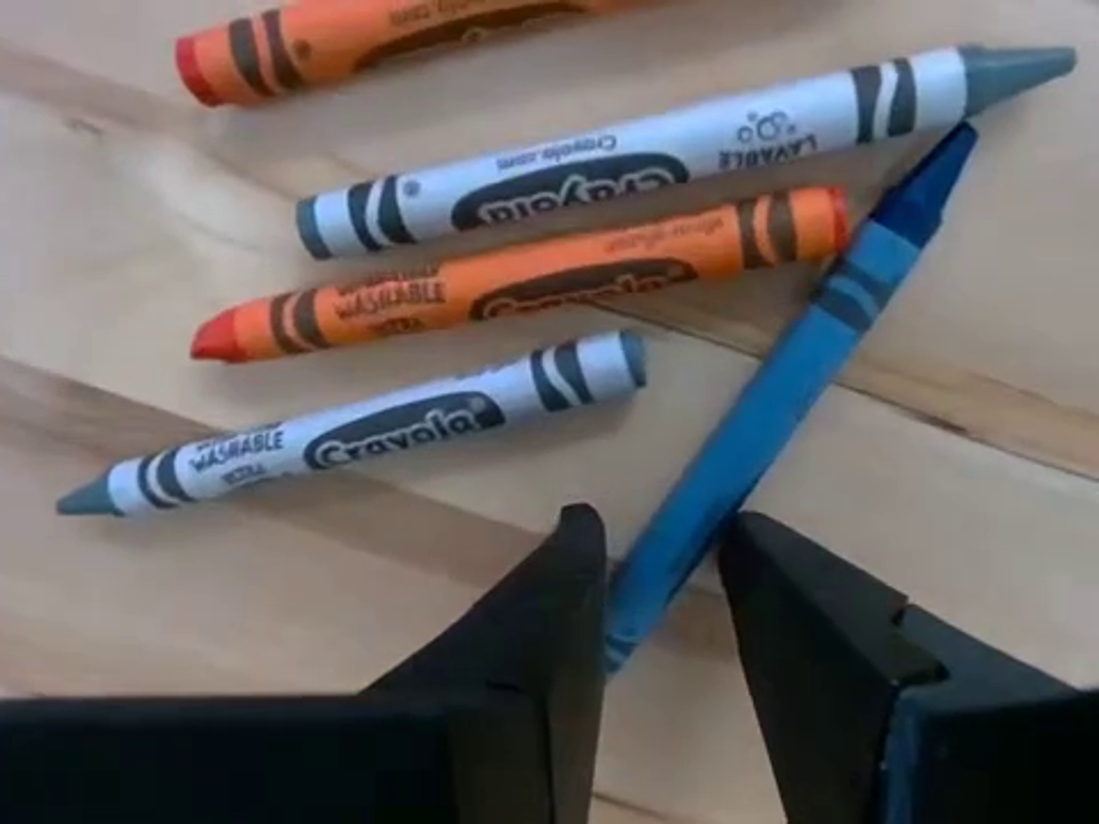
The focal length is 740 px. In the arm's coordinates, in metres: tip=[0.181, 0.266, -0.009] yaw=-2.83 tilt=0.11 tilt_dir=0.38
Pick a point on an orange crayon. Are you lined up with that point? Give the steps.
Orange crayon: at (530, 275)
Going straight down, the gripper lands at: (681, 540)
Gap right in the picture ≈ -0.020 m
Gap up in the picture ≈ 0.039 m
Picture right, in the arm's axes = (cos(yaw), sin(yaw)) = (cos(-2.83), sin(-2.83)) = (-0.952, -0.307)
Picture up, in the arm's axes = (-sin(yaw), cos(yaw)) = (0.307, -0.952)
Move = gap right × picture right + gap up × picture up = -0.020 × (-0.952, -0.307) + 0.039 × (0.307, -0.952) = (0.031, -0.031) m
Target = tip + move = (0.181, 0.266) + (0.031, -0.031) = (0.212, 0.235) m
Distance to move = √(0.031² + (-0.031)²) = 0.044 m
Lined up (within 0.02 m)? 0.044 ≥ 0.02, so no
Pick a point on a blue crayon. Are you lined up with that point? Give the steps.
Blue crayon: at (813, 344)
Going straight down, the gripper lands at: (681, 540)
Gap right in the picture ≈ 0.015 m
Gap up in the picture ≈ 0.031 m
Picture right, in the arm's axes = (cos(yaw), sin(yaw)) = (cos(-2.83), sin(-2.83)) = (-0.952, -0.307)
Picture up, in the arm's axes = (-sin(yaw), cos(yaw)) = (0.307, -0.952)
Move = gap right × picture right + gap up × picture up = 0.015 × (-0.952, -0.307) + 0.031 × (0.307, -0.952) = (-0.005, -0.034) m
Target = tip + move = (0.181, 0.266) + (-0.005, -0.034) = (0.176, 0.232) m
Distance to move = √((-0.005)² + (-0.034)²) = 0.034 m
Lined up (within 0.02 m)? 0.034 ≥ 0.02, so no
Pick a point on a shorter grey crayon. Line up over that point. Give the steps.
Shorter grey crayon: at (356, 431)
Going straight down, the gripper lands at: (681, 540)
Gap right in the picture ≈ -0.044 m
Gap up in the picture ≈ 0.019 m
Picture right, in the arm's axes = (cos(yaw), sin(yaw)) = (cos(-2.83), sin(-2.83)) = (-0.952, -0.307)
Picture up, in the arm's axes = (-sin(yaw), cos(yaw)) = (0.307, -0.952)
Move = gap right × picture right + gap up × picture up = -0.044 × (-0.952, -0.307) + 0.019 × (0.307, -0.952) = (0.048, -0.005) m
Target = tip + move = (0.181, 0.266) + (0.048, -0.005) = (0.229, 0.261) m
Distance to move = √(0.048² + (-0.005)²) = 0.048 m
Lined up before moving (within 0.02 m)? 0.048 ≥ 0.02, so no
